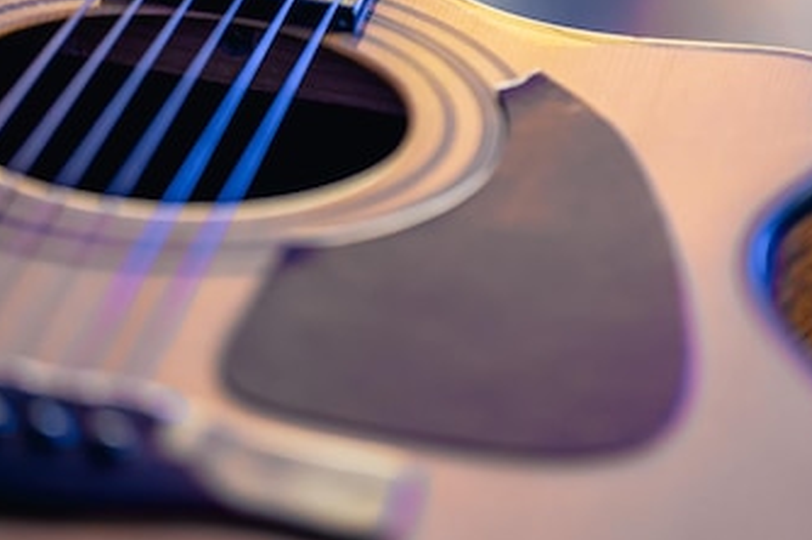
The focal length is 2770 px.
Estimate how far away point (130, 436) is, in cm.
48.6
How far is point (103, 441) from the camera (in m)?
0.48
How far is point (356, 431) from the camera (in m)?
0.50
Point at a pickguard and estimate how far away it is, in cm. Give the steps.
Location: (487, 310)
Endpoints: (234, 387), (672, 251)
Size in the image = √((672 − 234)² + (387 − 251)²) = 459 px
Real size ≈ 8.7 cm
Distance from the camera = focal length × real size / size in the image = 2770 × 8.7 / 459 = 52.5 cm
